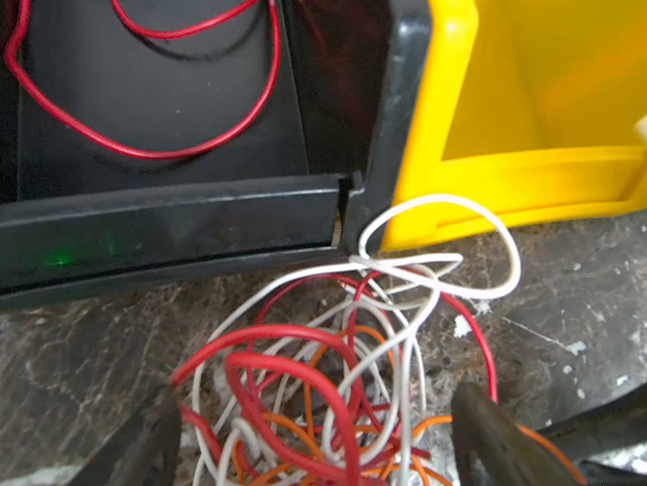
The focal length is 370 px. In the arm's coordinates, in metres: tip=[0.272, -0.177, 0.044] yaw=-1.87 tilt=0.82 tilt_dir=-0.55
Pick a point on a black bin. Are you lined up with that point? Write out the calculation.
Black bin: at (133, 232)
Spot straight below the gripper: (288, 384)
Error right in the image: about -0.047 m
Error up in the image: about 0.038 m
Image right, in the arm's axes = (cos(yaw), sin(yaw)) = (cos(-1.87), sin(-1.87)) = (-0.295, -0.956)
Image up, in the arm's axes = (-sin(yaw), cos(yaw)) = (0.956, -0.295)
Move = error right * image right + error up * image up = -0.047 * (-0.295, -0.956) + 0.038 * (0.956, -0.295) = (0.050, 0.034) m
New position = tip + move = (0.272, -0.177) + (0.050, 0.034) = (0.322, -0.143) m
Distance to move = sqrt(0.050^2 + 0.034^2) = 0.060 m
Lined up (within 0.02 m)? 0.060 >= 0.02, so no
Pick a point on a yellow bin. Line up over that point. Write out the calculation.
Yellow bin: at (537, 185)
Spot straight below the gripper: (288, 384)
Error right in the image: about 0.077 m
Error up in the image: about 0.060 m
Image right, in the arm's axes = (cos(yaw), sin(yaw)) = (cos(-1.87), sin(-1.87)) = (-0.295, -0.956)
Image up, in the arm's axes = (-sin(yaw), cos(yaw)) = (0.956, -0.295)
Move = error right * image right + error up * image up = 0.077 * (-0.295, -0.956) + 0.060 * (0.956, -0.295) = (0.035, -0.091) m
New position = tip + move = (0.272, -0.177) + (0.035, -0.091) = (0.307, -0.268) m
Distance to move = sqrt(0.035^2 + (-0.091)^2) = 0.097 m
Lined up already (within 0.02 m)? 0.097 >= 0.02, so no
